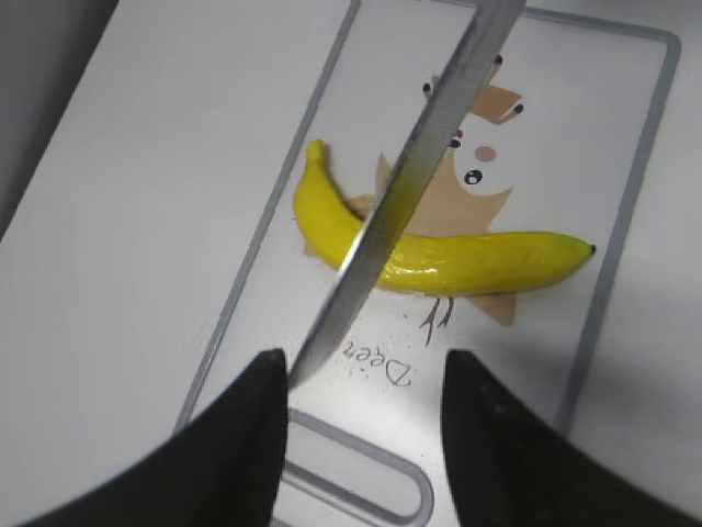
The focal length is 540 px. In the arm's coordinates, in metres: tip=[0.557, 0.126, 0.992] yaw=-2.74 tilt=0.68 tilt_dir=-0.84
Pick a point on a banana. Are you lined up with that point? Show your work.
Banana: pixel (502, 262)
Going straight down, the gripper lands at: (447, 400)
Gap right in the picture ≈ 0.036 m
Gap up in the picture ≈ 0.073 m
Picture right, in the arm's axes = (cos(yaw), sin(yaw)) = (cos(-2.74), sin(-2.74)) = (-0.920, -0.391)
Picture up, in the arm's axes = (-sin(yaw), cos(yaw)) = (0.391, -0.920)
Move = gap right × picture right + gap up × picture up = 0.036 × (-0.920, -0.391) + 0.073 × (0.391, -0.920) = (-0.005, -0.081) m
Goal = tip + move = (0.557, 0.126) + (-0.005, -0.081) = (0.552, 0.045) m
Distance to move = √((-0.005)² + (-0.081)²) = 0.081 m
Lined up (within 0.02 m)? 0.081 ≥ 0.02, so no
